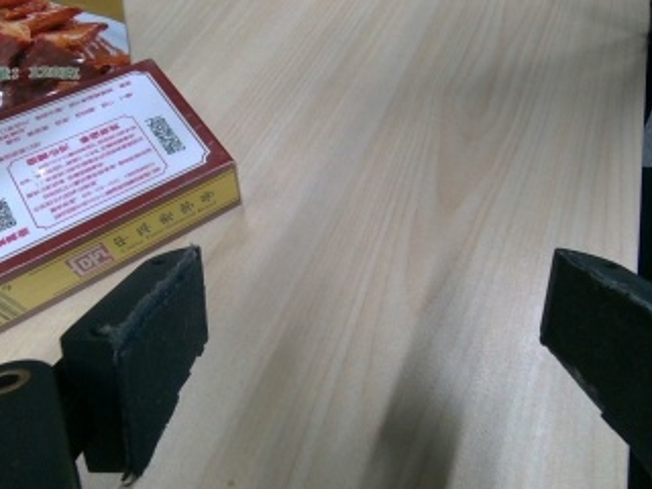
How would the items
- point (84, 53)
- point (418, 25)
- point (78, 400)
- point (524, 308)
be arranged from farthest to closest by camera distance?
point (418, 25) → point (84, 53) → point (524, 308) → point (78, 400)

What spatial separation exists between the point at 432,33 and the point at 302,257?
0.138 meters

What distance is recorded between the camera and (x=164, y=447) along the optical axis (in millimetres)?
118

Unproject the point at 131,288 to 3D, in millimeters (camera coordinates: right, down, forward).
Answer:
(-33, 7, 76)

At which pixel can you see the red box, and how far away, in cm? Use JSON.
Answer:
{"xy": [45, 204], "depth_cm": 12.7}

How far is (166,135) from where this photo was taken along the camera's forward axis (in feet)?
0.463

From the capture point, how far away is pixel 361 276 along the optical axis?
146 mm

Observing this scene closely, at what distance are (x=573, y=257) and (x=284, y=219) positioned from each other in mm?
95

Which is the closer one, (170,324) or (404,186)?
(170,324)

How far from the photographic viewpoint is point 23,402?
2.25 inches

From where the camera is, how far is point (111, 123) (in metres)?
0.142

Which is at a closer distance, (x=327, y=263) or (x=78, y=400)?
(x=78, y=400)

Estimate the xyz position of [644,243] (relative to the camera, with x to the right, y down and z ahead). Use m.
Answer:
(0.190, -0.001, 0.257)

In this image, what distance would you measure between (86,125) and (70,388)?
0.105 meters

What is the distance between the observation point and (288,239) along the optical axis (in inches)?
5.97

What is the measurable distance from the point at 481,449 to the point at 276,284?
7.7cm

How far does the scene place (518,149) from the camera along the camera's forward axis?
17.7 cm

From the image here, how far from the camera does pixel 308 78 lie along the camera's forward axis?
0.630 feet
